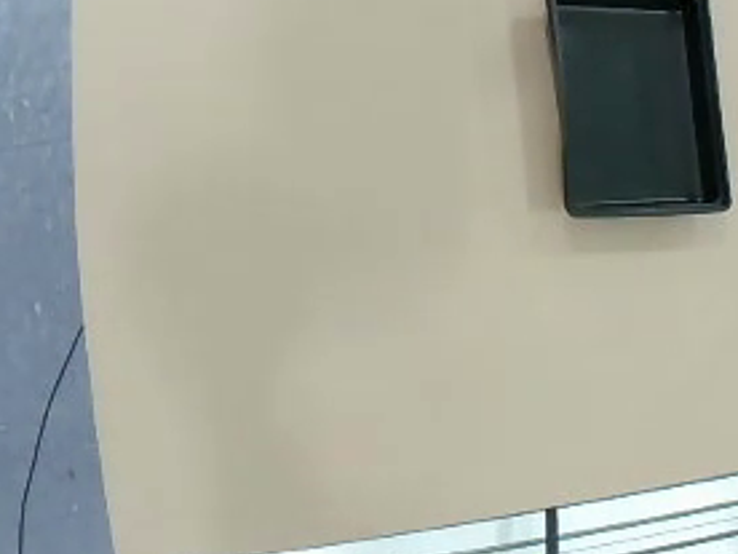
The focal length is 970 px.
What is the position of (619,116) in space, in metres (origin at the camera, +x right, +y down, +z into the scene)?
(0.195, -0.129, 0.739)

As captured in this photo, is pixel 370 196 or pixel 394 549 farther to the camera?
pixel 394 549

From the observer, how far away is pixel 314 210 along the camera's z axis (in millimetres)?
702

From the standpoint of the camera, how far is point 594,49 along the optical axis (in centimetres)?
74.2

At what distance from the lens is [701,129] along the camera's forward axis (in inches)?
29.03

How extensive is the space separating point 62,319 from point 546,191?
1.03 m

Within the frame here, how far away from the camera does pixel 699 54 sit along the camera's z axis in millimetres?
734

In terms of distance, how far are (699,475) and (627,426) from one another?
0.247 feet

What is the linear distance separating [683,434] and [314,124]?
0.37m

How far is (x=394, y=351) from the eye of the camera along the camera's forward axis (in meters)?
0.70

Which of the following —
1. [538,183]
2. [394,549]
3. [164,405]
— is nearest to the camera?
[164,405]

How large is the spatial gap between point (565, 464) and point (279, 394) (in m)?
0.22

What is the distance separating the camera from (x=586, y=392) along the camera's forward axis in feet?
2.35

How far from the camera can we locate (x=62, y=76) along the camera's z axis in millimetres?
1560

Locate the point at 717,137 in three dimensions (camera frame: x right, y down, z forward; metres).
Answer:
(0.273, -0.114, 0.723)

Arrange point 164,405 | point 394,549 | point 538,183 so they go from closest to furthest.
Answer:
1. point 164,405
2. point 538,183
3. point 394,549

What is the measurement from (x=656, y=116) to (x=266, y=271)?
33.1 cm

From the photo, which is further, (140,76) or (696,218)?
(696,218)

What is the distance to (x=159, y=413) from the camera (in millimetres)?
675

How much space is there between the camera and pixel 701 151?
0.74 m

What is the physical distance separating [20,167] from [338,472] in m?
1.07

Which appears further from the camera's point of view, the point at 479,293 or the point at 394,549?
the point at 394,549

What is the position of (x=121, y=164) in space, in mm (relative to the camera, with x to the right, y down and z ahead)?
(-182, -82, 687)
